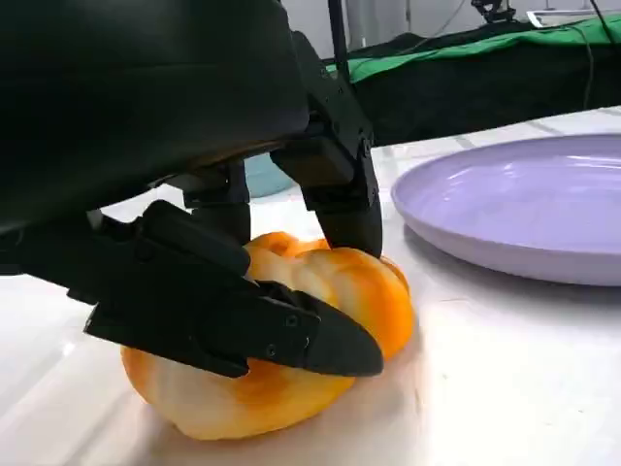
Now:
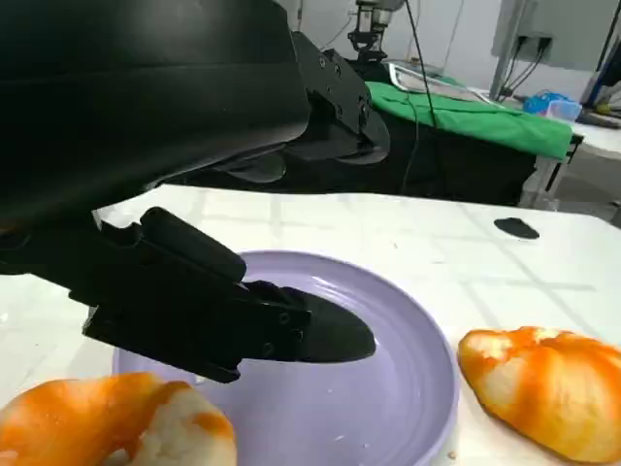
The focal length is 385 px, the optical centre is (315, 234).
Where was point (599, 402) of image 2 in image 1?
out of view
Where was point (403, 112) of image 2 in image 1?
[567, 38]
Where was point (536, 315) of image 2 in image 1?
out of view
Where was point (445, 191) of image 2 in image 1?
out of view
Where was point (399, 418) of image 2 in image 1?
out of view
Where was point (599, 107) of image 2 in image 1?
out of view
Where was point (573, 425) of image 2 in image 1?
out of view
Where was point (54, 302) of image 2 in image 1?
[307, 221]
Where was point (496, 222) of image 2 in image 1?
out of view
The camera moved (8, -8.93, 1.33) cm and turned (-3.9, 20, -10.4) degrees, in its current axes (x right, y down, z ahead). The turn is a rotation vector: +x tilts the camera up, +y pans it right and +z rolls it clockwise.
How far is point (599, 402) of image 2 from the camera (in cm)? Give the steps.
In image 1: out of view, so can't triangulate
Depth by eye ≈ 19.9 cm
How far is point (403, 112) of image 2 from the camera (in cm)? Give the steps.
In image 1: (567, 38)
Lens distortion: small
Without the rotation = (567, 38) rotated by (3.9, -20, 10.4) degrees = (438, 70)
Shift in y = 70 − 112 = -42 px
Pixels from centre = 70 − 234 = -164 px
Depth = (focal length × move down − pixels from centre × move ahead) / shift = (385 × (-8.93) − (-164) × 1.33) / (-42) = (-3438.05 − (-218.12)) / (-42) = -3219.93 / (-42) = 76.7 cm
